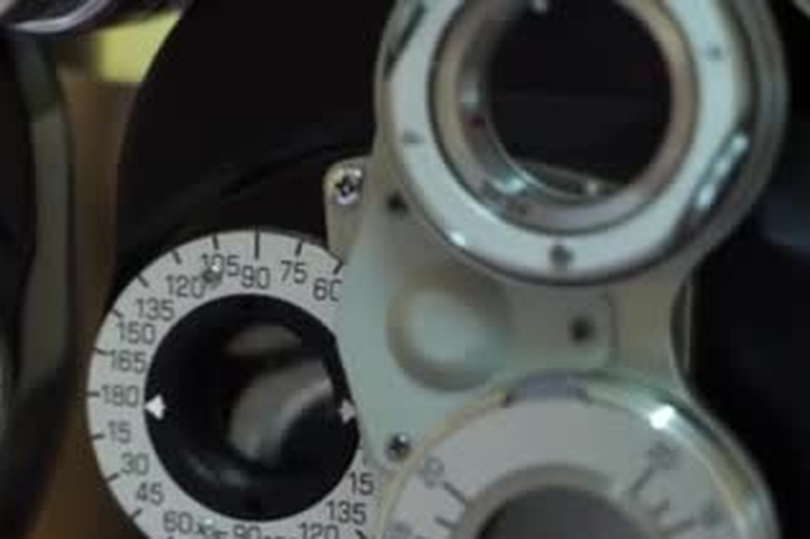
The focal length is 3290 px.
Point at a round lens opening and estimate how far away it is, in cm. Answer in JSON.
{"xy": [251, 409], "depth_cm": 51.3}
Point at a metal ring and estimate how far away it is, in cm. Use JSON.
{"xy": [668, 514], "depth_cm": 43.6}
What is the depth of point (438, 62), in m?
0.446
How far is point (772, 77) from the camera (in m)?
0.434
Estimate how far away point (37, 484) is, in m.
0.534
